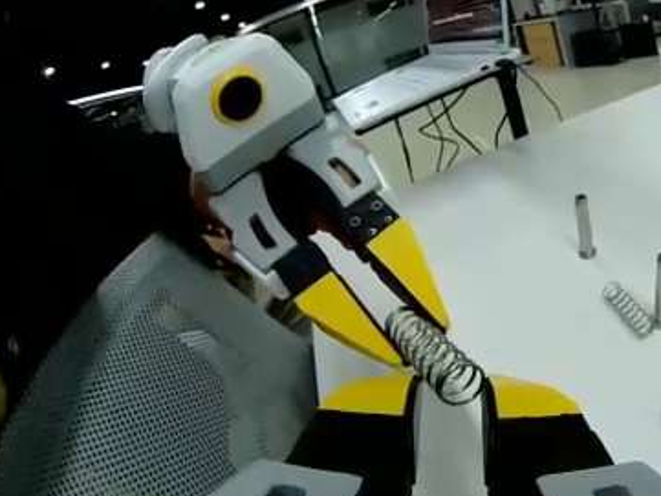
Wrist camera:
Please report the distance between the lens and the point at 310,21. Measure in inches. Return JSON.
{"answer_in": 213.7}
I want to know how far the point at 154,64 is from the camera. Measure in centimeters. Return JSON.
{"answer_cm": 18.1}
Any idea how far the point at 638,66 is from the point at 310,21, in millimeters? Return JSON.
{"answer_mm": 4795}
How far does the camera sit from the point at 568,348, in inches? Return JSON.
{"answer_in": 8.7}
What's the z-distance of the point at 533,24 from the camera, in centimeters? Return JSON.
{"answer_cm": 399.2}
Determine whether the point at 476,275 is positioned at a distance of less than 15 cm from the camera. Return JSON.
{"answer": false}
